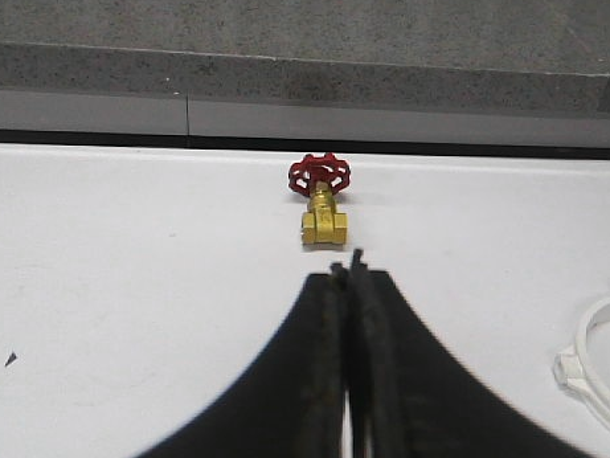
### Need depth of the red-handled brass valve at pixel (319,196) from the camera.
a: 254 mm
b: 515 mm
b

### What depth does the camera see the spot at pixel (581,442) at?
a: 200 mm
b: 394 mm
b

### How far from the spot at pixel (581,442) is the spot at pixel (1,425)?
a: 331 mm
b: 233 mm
a

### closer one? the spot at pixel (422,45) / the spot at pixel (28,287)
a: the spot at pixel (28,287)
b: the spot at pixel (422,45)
a

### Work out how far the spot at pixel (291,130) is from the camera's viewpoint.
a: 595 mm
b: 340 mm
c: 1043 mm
a

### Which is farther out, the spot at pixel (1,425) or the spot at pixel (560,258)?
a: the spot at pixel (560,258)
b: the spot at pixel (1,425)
a

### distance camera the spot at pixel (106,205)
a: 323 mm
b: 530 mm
b

